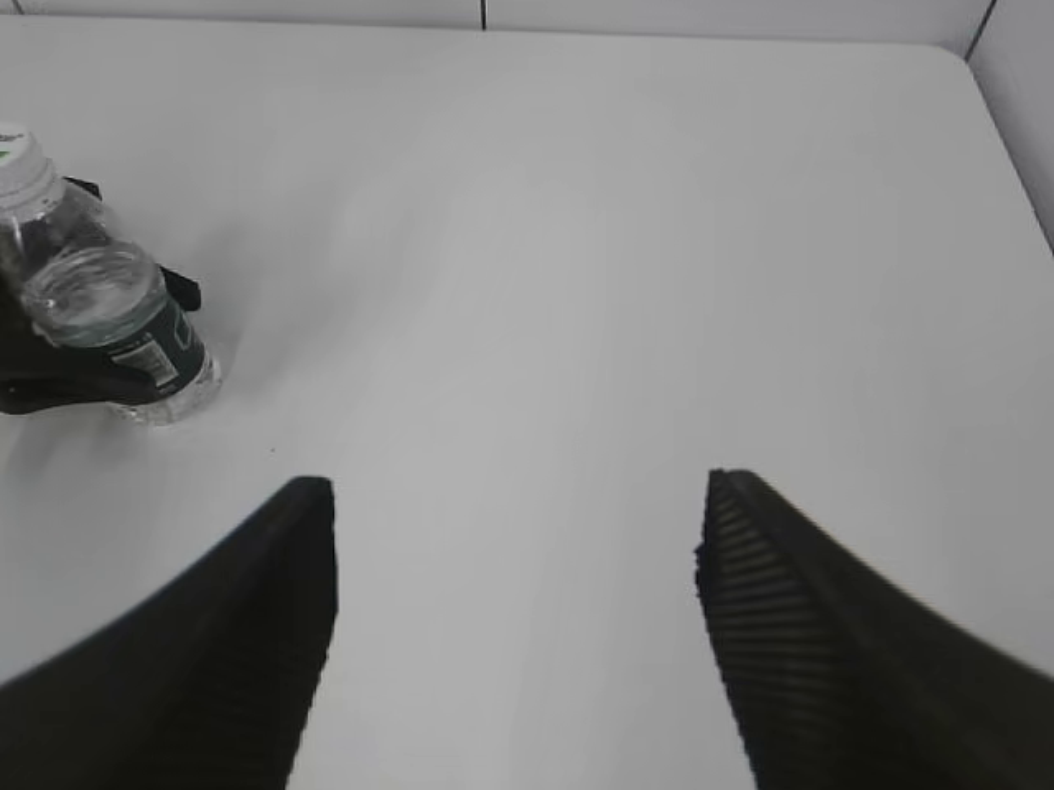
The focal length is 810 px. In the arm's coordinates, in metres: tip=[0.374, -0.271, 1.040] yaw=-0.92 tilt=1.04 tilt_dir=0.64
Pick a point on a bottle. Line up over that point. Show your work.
Bottle: at (86, 283)
Going straight down, the gripper lands: below the picture
Gap right in the picture ≈ -0.185 m
Gap up in the picture ≈ 0.191 m
Picture right, in the arm's axes = (cos(yaw), sin(yaw)) = (cos(-0.92), sin(-0.92)) = (0.606, -0.796)
Picture up, in the arm's axes = (-sin(yaw), cos(yaw)) = (0.796, 0.606)
Move = gap right × picture right + gap up × picture up = -0.185 × (0.606, -0.796) + 0.191 × (0.796, 0.606) = (0.040, 0.263) m
Goal = tip + move = (0.374, -0.271) + (0.040, 0.263) = (0.414, -0.008) m
Length of the move = √(0.040² + 0.263²) = 0.266 m
Lined up already (within 0.02 m)? 0.266 ≥ 0.02, so no
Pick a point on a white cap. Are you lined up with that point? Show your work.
White cap: at (27, 171)
Going straight down, the gripper lands: below the picture
Gap right in the picture ≈ -0.191 m
Gap up in the picture ≈ 0.205 m
Picture right, in the arm's axes = (cos(yaw), sin(yaw)) = (cos(-0.92), sin(-0.92)) = (0.606, -0.796)
Picture up, in the arm's axes = (-sin(yaw), cos(yaw)) = (0.796, 0.606)
Move = gap right × picture right + gap up × picture up = -0.191 × (0.606, -0.796) + 0.205 × (0.796, 0.606) = (0.047, 0.276) m
Goal = tip + move = (0.374, -0.271) + (0.047, 0.276) = (0.421, 0.005) m
Length of the move = √(0.047² + 0.276²) = 0.280 m
Lined up (within 0.02 m)? 0.280 ≥ 0.02, so no
